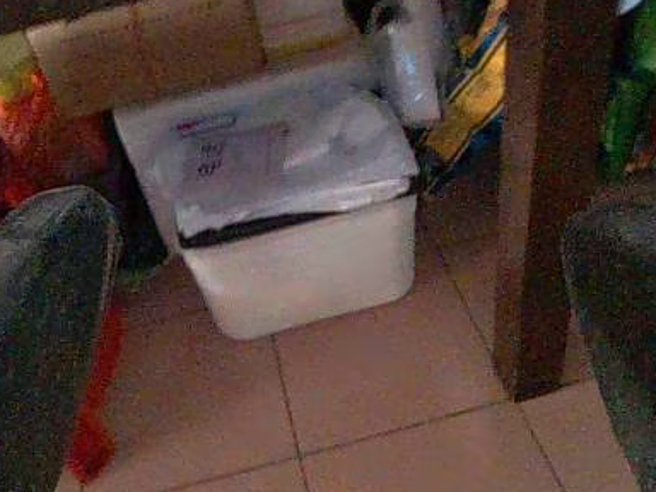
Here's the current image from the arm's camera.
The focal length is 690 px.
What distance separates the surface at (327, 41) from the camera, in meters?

~1.054 m.

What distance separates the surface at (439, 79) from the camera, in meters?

~0.988 m.

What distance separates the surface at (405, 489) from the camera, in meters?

~0.857 m.

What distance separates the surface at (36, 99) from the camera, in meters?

~1.005 m.

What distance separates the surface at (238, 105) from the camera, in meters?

~0.995 m.

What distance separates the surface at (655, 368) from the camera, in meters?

~0.083 m.

